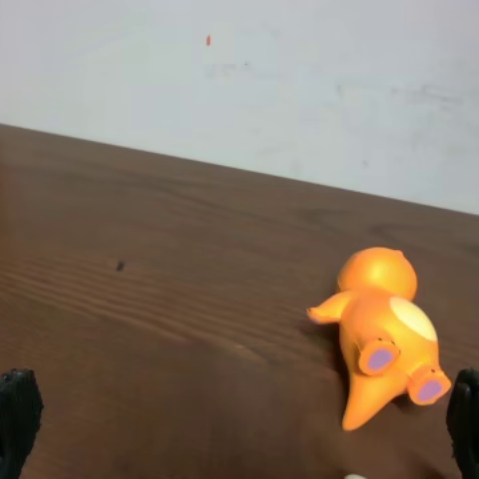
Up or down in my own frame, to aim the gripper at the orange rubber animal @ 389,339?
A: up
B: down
B
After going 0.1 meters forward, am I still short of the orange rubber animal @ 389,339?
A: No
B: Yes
B
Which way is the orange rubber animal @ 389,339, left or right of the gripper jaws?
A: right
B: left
A
